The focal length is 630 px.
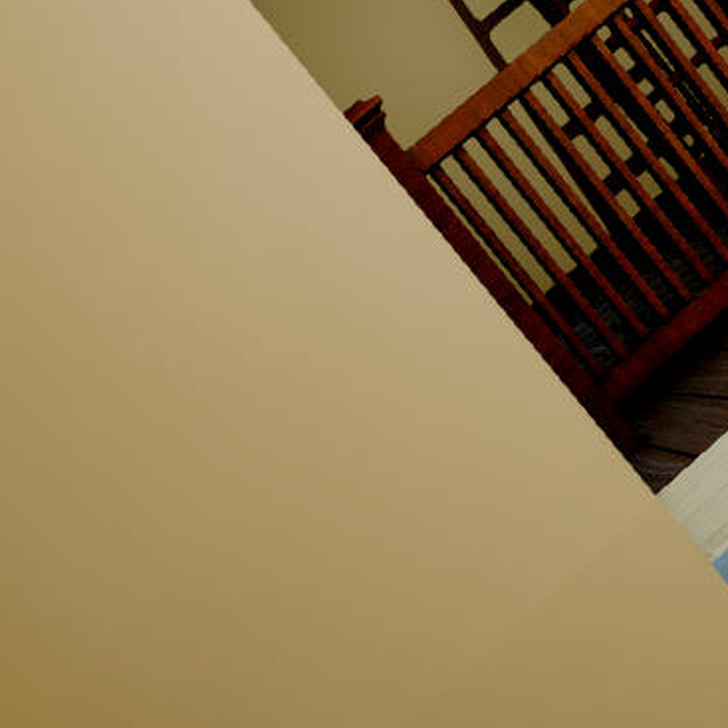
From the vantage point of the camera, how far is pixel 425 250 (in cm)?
129

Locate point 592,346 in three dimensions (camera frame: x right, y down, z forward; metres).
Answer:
(0.95, -0.07, 2.63)

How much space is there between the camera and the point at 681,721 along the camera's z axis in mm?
1327

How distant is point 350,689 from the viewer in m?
1.27

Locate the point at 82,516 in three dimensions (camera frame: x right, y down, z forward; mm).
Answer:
(-550, 302, 1236)

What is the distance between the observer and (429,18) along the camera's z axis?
340 centimetres

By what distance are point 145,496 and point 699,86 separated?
1658 millimetres

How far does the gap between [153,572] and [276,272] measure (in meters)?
0.64

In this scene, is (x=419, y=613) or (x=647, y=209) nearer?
(x=419, y=613)

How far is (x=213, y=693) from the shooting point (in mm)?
1253

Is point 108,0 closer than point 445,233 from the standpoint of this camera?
Yes

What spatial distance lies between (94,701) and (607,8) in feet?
6.41

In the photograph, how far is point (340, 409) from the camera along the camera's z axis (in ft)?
4.19

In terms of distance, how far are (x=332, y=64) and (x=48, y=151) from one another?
2.44 meters

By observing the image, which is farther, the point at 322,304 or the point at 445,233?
the point at 445,233

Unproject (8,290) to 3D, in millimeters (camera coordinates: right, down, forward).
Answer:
(-679, -137, 1231)

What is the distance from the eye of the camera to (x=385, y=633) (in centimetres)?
128

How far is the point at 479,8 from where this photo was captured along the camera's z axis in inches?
135

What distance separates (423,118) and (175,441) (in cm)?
267

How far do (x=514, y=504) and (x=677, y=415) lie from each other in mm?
567

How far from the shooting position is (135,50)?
125 centimetres
